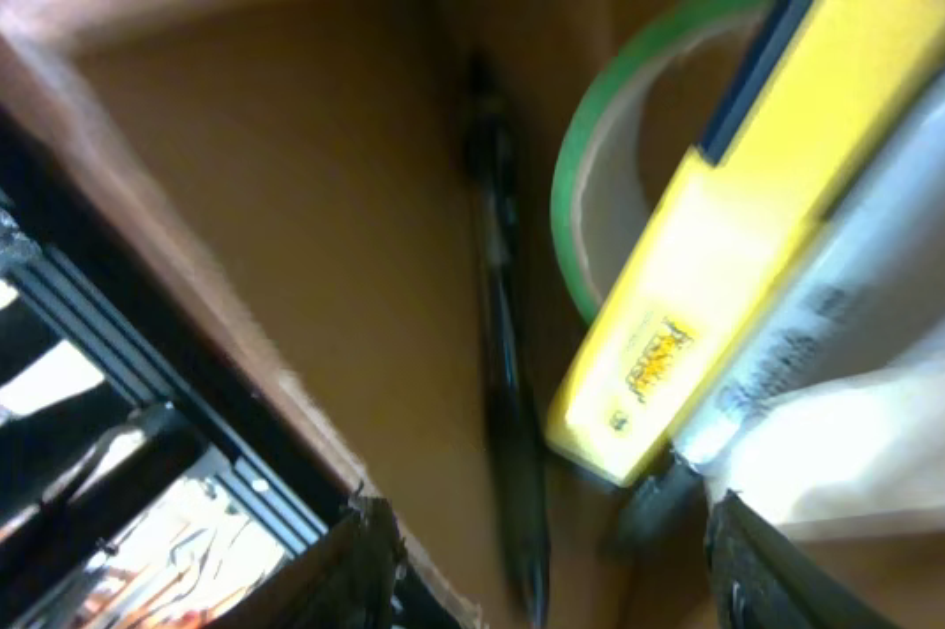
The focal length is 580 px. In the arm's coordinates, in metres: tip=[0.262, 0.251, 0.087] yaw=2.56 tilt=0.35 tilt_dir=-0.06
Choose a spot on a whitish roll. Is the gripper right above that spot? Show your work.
Whitish roll: pixel (931, 433)
Spot straight below the gripper: (605, 395)
Offset right in the picture ≈ 0.059 m
Offset up in the picture ≈ 0.009 m (measured parallel to the ground, though from here the point appears below the landing spot)
Picture right, in the arm's axes = (cos(yaw), sin(yaw)) = (cos(2.56), sin(2.56)) = (-0.836, 0.549)
Picture up, in the arm's axes = (-sin(yaw), cos(yaw)) = (-0.549, -0.836)
Move = offset right · picture right + offset up · picture up = 0.059 · (-0.836, 0.549) + 0.009 · (-0.549, -0.836) = (-0.054, 0.025) m
New position = tip + move = (0.262, 0.251) + (-0.054, 0.025) = (0.208, 0.276) m
Length of the move = √((-0.054)² + 0.025²) = 0.060 m
Lined up (within 0.02 m)? 0.060 ≥ 0.02, so no
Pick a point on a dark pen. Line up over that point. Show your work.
Dark pen: pixel (497, 336)
Spot straight below the gripper: (605, 395)
Offset right in the picture ≈ -0.029 m
Offset up in the picture ≈ 0.001 m
Picture right, in the arm's axes = (cos(yaw), sin(yaw)) = (cos(2.56), sin(2.56)) = (-0.836, 0.549)
Picture up, in the arm's axes = (-sin(yaw), cos(yaw)) = (-0.549, -0.836)
Move = offset right · picture right + offset up · picture up = -0.029 · (-0.836, 0.549) + 0.001 · (-0.549, -0.836) = (0.024, -0.017) m
New position = tip + move = (0.262, 0.251) + (0.024, -0.017) = (0.286, 0.234) m
Length of the move = √(0.024² + (-0.017)²) = 0.029 m
Already lined up (within 0.02 m)? 0.029 ≥ 0.02, so no
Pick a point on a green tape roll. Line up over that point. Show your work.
Green tape roll: pixel (589, 163)
Spot straight below the gripper: (605, 395)
Offset right in the picture ≈ -0.010 m
Offset up in the picture ≈ 0.042 m
Picture right, in the arm's axes = (cos(yaw), sin(yaw)) = (cos(2.56), sin(2.56)) = (-0.836, 0.549)
Picture up, in the arm's axes = (-sin(yaw), cos(yaw)) = (-0.549, -0.836)
Move = offset right · picture right + offset up · picture up = -0.010 · (-0.836, 0.549) + 0.042 · (-0.549, -0.836) = (-0.015, -0.041) m
New position = tip + move = (0.262, 0.251) + (-0.015, -0.041) = (0.247, 0.210) m
Length of the move = √((-0.015)² + (-0.041)²) = 0.044 m
Already lined up (within 0.02 m)? 0.044 ≥ 0.02, so no
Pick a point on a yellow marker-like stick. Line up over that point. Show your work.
Yellow marker-like stick: pixel (705, 281)
Spot straight below the gripper: (605, 395)
Offset right in the picture ≈ 0.017 m
Offset up in the picture ≈ 0.030 m
Picture right, in the arm's axes = (cos(yaw), sin(yaw)) = (cos(2.56), sin(2.56)) = (-0.836, 0.549)
Picture up, in the arm's axes = (-sin(yaw), cos(yaw)) = (-0.549, -0.836)
Move = offset right · picture right + offset up · picture up = 0.017 · (-0.836, 0.549) + 0.030 · (-0.549, -0.836) = (-0.031, -0.016) m
New position = tip + move = (0.262, 0.251) + (-0.031, -0.016) = (0.231, 0.235) m
Length of the move = √((-0.031)² + (-0.016)²) = 0.035 m
Already lined up (within 0.02 m)? 0.035 ≥ 0.02, so no
